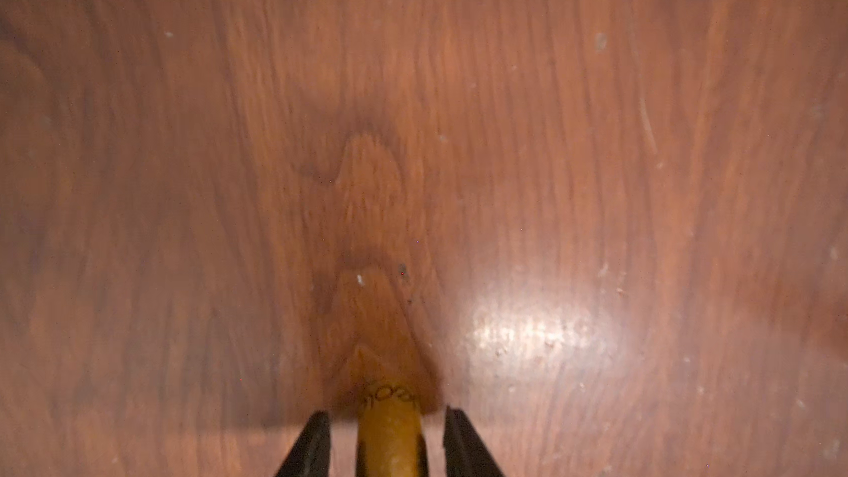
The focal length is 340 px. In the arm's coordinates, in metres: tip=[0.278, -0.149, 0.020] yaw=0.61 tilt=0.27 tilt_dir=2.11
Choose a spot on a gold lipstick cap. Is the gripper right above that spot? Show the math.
Gold lipstick cap: pixel (391, 446)
Going straight down, the gripper lands at: (390, 421)
Offset right in the image ≈ 0.000 m
Offset up in the image ≈ 0.003 m
Image right, in the arm's axes = (cos(yaw), sin(yaw)) = (cos(0.61), sin(0.61)) = (0.820, 0.573)
Image up, in the arm's axes = (-sin(yaw), cos(yaw)) = (-0.573, 0.820)
Move = offset right * image right + offset up * image up = 0.000 * (0.820, 0.573) + 0.003 * (-0.573, 0.820) = (-0.002, 0.002) m
New position = tip + move = (0.278, -0.149) + (-0.002, 0.002) = (0.276, -0.147) m
Distance to move = sqrt((-0.002)^2 + 0.002^2) = 0.003 m
Lined up (within 0.02 m)? 0.003 < 0.02, so yes
